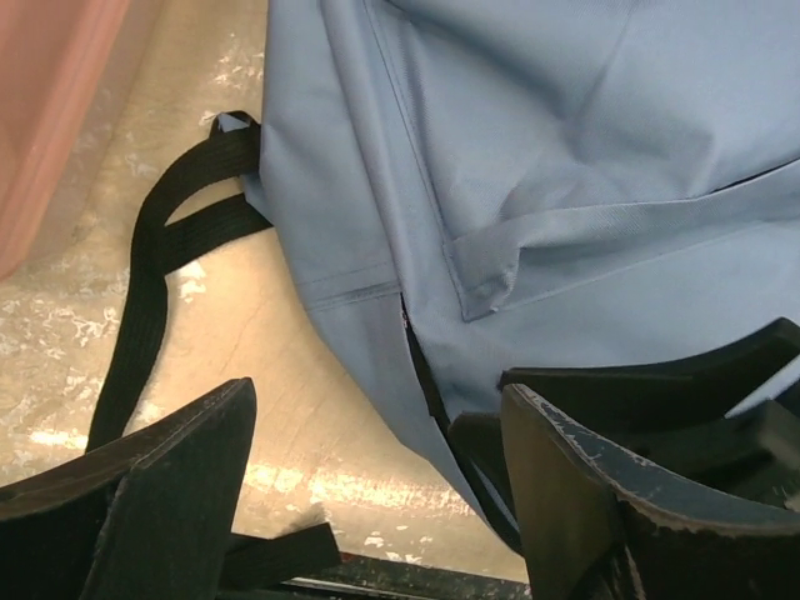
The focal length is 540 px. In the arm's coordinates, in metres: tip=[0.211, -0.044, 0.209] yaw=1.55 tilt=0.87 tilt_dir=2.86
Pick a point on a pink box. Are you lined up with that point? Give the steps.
Pink box: pixel (1, 75)
Spot straight below the gripper: (298, 337)
Offset right in the image: about -0.110 m
Offset up in the image: about 0.097 m
Image right, in the arm's axes = (cos(yaw), sin(yaw)) = (cos(1.55), sin(1.55)) = (0.021, 1.000)
Image up, in the arm's axes = (-sin(yaw), cos(yaw)) = (-1.000, 0.021)
Move = offset right * image right + offset up * image up = -0.110 * (0.021, 1.000) + 0.097 * (-1.000, 0.021) = (-0.099, -0.108) m
New position = tip + move = (0.211, -0.044) + (-0.099, -0.108) = (0.112, -0.152) m
Distance to move = sqrt((-0.099)^2 + (-0.108)^2) = 0.147 m
Lined up (within 0.02 m)? 0.147 >= 0.02, so no
